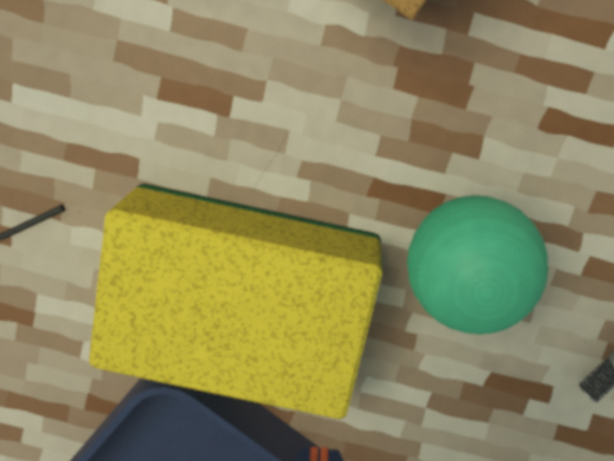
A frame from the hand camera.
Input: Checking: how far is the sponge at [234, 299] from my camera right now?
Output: About 28.4 centimeters.
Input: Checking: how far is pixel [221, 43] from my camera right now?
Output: About 29.0 centimeters.
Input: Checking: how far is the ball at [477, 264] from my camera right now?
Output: About 25.5 centimeters.
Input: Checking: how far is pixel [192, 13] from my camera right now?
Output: About 28.6 centimeters.
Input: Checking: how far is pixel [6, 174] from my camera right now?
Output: About 31.9 centimeters.
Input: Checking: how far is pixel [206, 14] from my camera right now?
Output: About 28.6 centimeters.
